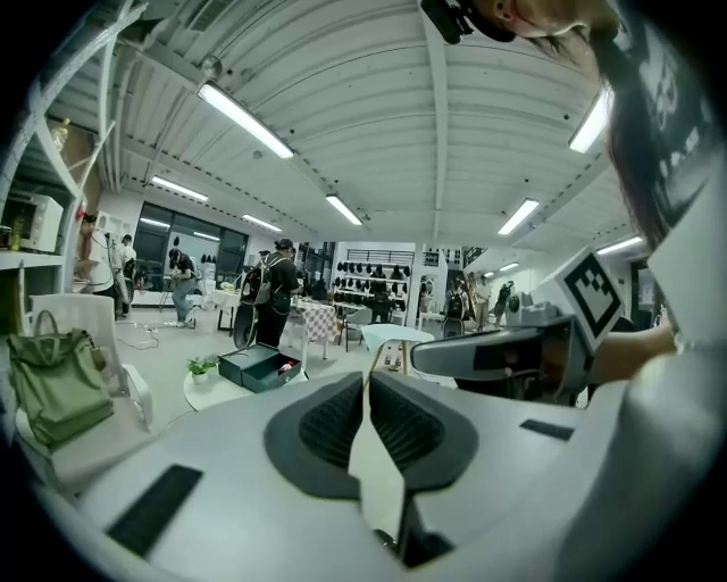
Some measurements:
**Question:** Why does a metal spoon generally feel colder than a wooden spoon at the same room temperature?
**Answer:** Metal conducts heat away from the skin faster than wood does.

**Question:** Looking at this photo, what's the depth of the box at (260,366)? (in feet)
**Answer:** Its depth is about 2.0 feet.

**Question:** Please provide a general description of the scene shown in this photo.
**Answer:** The photo shows a wide, fisheye view of a bright indoor workspace with a white ribbed ceiling and long strip lights. Several people stand about the room among tables, chairs and shelves. Parts of a gripper fill the foreground, and a person leans in at the upper right.

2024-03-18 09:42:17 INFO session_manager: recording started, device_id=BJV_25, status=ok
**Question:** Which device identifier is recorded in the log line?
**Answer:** BJV_25

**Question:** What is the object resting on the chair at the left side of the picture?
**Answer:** A green bag

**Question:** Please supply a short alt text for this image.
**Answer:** A fisheye view from a gripper shows people standing in a large, brightly lit workspace.

